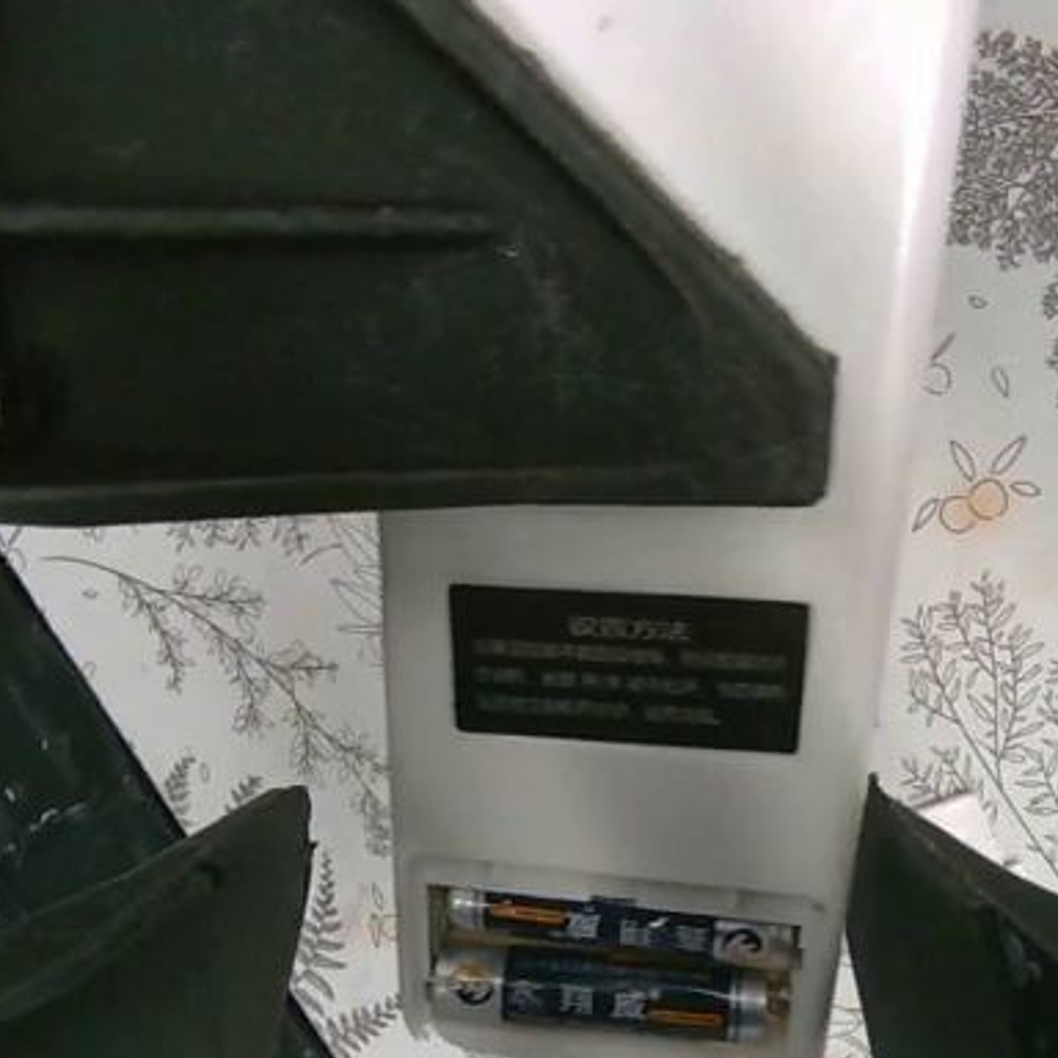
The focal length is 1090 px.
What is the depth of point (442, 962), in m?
0.13
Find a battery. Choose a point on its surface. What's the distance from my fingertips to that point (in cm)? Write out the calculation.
Where the fingertips would meet: pixel (572, 812), depth ≈ 14.9 cm
Battery: pixel (602, 924), depth ≈ 12.8 cm
Forward = object depth - fingertip depth = 12.8 - 14.9 = -2.1 cm
Right of the fingertips ≈ 0.4 cm
Down from the fingertips ≈ 1.0 cm
Straight-line distance = √(forward² + right² + down²) = √((-2.1)² + 0.4² + 1.0²) = 2.4 cm
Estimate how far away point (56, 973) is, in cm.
8.3
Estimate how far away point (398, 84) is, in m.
0.09
